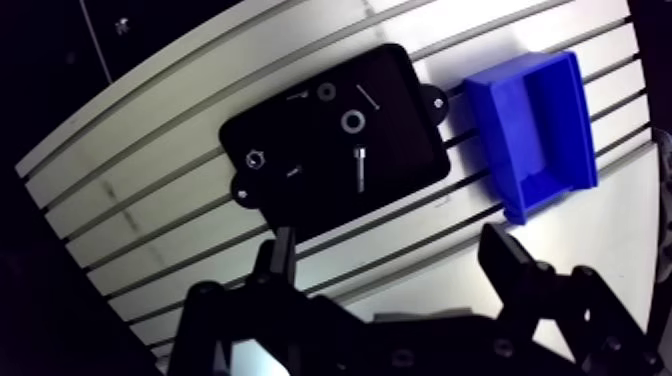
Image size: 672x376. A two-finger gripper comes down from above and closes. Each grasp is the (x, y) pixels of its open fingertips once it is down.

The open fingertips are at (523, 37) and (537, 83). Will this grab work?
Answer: Yes

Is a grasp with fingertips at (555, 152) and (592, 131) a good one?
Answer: Yes

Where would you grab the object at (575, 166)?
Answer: [[478, 153], [517, 145]]

